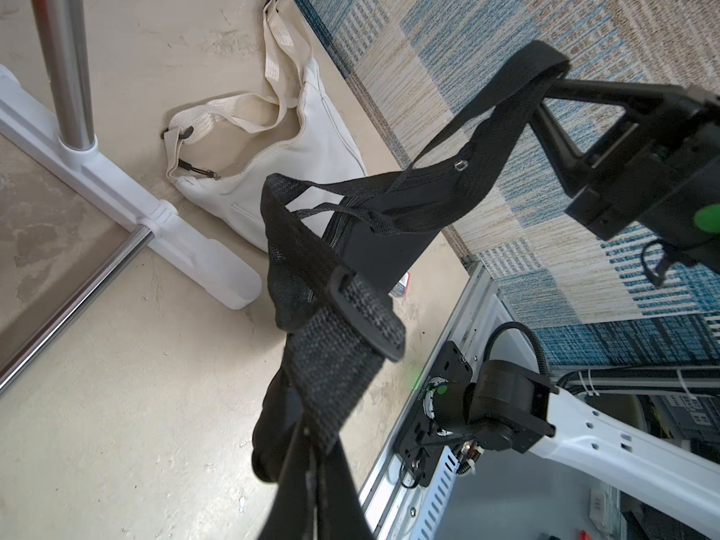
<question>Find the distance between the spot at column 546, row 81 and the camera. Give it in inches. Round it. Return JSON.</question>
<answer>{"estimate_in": 9}</answer>
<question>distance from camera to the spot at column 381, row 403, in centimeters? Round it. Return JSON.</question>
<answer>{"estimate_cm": 42}</answer>
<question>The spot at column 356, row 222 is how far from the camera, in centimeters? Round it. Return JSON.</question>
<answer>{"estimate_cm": 27}</answer>
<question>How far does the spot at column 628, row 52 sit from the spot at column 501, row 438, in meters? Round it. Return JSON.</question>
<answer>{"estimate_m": 0.46}</answer>
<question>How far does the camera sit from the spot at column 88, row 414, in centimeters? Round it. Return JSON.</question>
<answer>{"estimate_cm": 22}</answer>
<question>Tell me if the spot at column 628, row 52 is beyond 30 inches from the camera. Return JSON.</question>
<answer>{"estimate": false}</answer>
